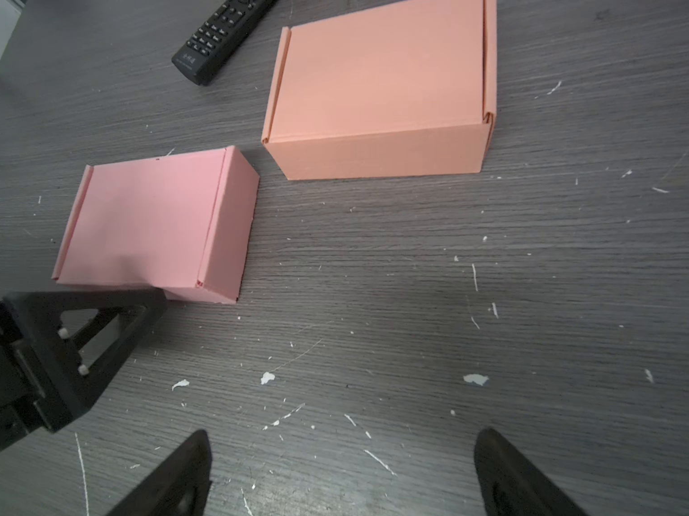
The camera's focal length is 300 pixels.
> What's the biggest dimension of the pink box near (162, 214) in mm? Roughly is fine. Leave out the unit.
157
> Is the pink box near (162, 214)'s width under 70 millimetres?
no
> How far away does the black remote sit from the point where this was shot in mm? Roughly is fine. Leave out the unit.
298
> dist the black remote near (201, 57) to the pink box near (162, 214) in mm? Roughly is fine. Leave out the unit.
172
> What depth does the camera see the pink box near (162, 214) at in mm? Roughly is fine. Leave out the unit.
228
